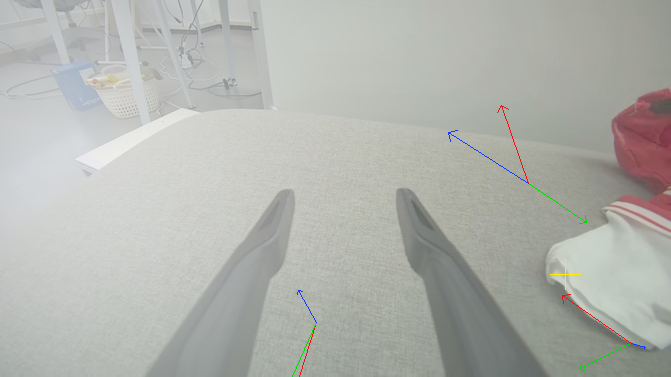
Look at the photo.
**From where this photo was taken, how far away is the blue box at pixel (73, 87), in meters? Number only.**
1.111

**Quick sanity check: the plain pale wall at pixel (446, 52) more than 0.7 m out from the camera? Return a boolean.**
False

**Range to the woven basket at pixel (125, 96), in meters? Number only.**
1.058

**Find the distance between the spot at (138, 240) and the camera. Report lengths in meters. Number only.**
0.191

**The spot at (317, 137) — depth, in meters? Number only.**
0.311

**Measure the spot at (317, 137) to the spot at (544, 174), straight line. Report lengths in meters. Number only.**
0.248

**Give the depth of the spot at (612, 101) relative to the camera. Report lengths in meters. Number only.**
0.458

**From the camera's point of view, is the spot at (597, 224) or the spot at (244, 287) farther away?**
spot at (597, 224)

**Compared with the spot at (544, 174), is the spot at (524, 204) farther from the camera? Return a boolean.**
False

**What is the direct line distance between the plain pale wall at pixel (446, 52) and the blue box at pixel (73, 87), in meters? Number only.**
1.557

